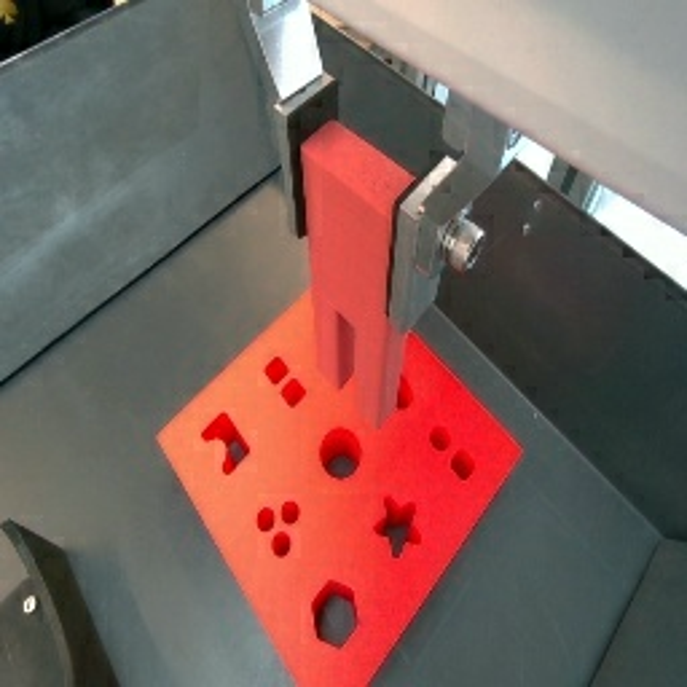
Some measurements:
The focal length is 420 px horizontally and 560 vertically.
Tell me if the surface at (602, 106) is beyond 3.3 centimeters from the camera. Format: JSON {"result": true}
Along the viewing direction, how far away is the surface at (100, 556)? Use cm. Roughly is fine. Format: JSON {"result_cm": 38}
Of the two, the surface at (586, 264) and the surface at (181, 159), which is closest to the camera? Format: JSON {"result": "surface at (586, 264)"}
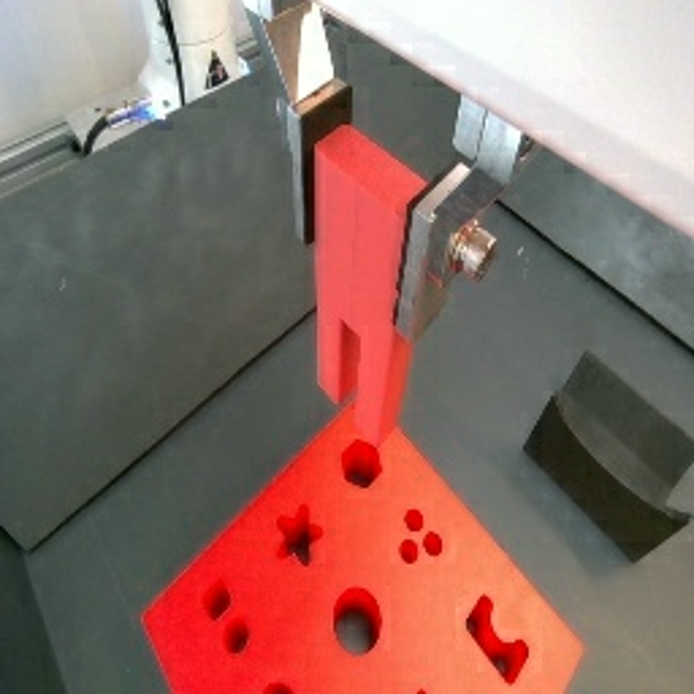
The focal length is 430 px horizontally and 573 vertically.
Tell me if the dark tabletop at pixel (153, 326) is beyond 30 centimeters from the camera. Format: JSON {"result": true}
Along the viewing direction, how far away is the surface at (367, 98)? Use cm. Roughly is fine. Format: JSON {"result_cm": 51}
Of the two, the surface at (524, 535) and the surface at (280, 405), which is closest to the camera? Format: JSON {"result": "surface at (524, 535)"}
